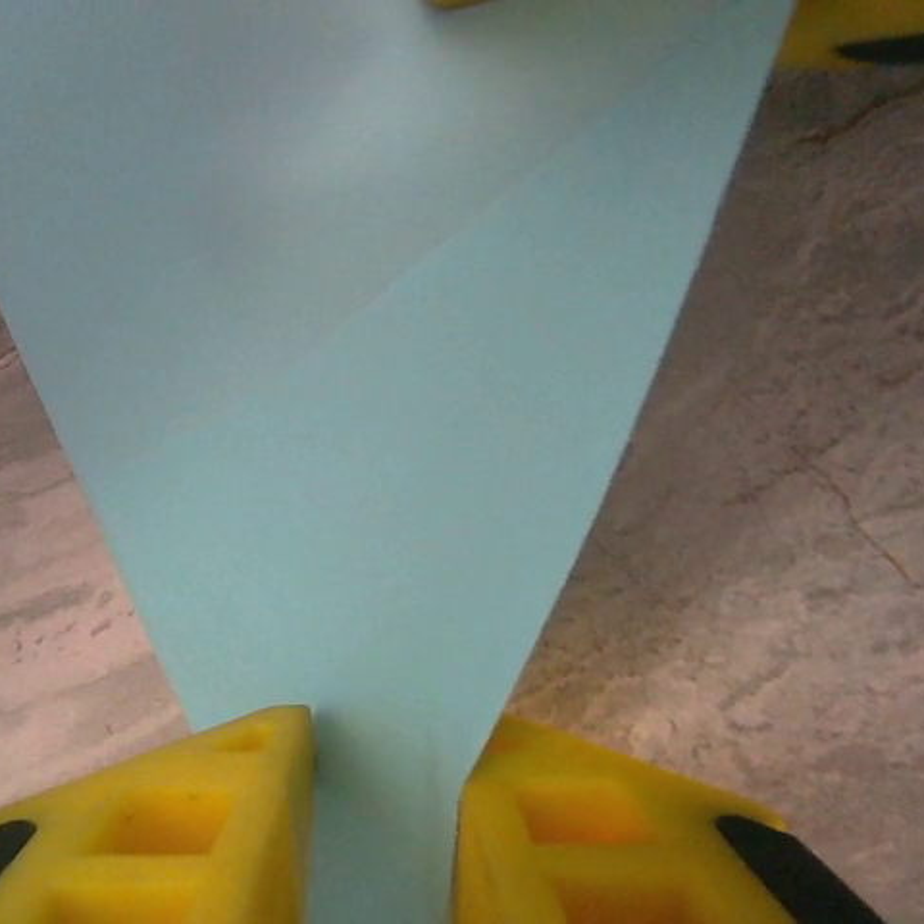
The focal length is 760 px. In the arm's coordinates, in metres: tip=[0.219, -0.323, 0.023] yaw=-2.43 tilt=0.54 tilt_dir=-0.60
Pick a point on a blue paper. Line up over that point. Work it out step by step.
Blue paper: at (339, 268)
Spot straight below the gripper: (374, 740)
Gap right in the image ≈ -0.005 m
Gap up in the image ≈ 0.062 m
Image right, in the arm's axes = (cos(yaw), sin(yaw)) = (cos(-2.43), sin(-2.43)) = (-0.757, -0.653)
Image up, in the arm's axes = (-sin(yaw), cos(yaw)) = (0.653, -0.757)
Move = gap right × image right + gap up × image up = -0.005 × (-0.757, -0.653) + 0.062 × (0.653, -0.757) = (0.044, -0.044) m
Target = tip + move = (0.219, -0.323) + (0.044, -0.044) = (0.263, -0.367) m
Length of the move = √(0.044² + (-0.044)²) = 0.062 m
Lined up to begin with (within 0.02 m)? 0.062 ≥ 0.02, so no
